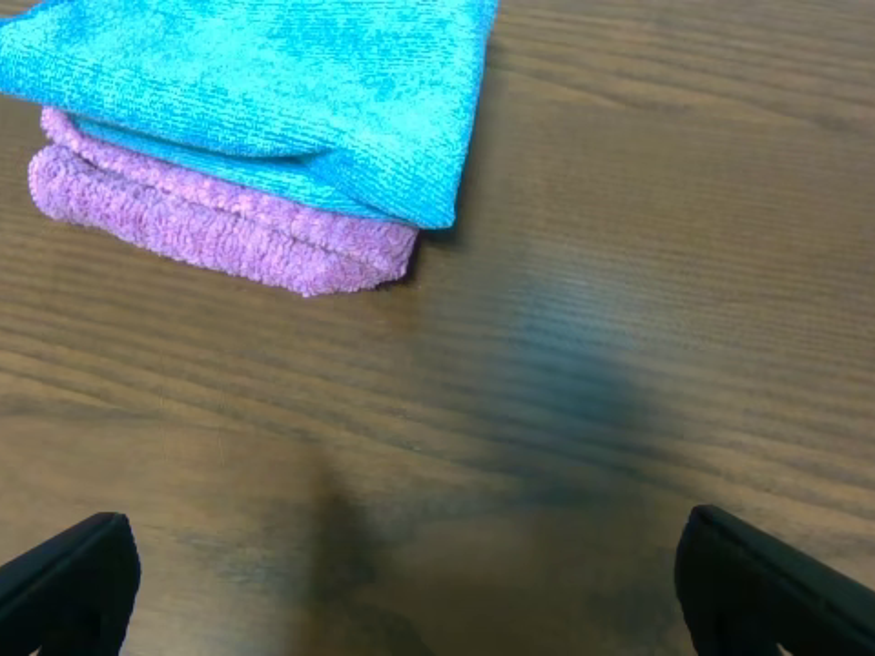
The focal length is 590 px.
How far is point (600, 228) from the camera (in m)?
0.24
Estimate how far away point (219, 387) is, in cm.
20.5
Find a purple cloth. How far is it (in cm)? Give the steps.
Position in the image: (236, 230)
Edges: (35, 158), (397, 277)
Size in the image = √((397 − 35)² + (277 − 158)²) = 381 px
Physical size ≈ 14.4 cm
Distance from the camera = focal length × physical size / size in the image = 590 × 14.4 / 381 = 22.3 cm
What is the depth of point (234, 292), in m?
0.22
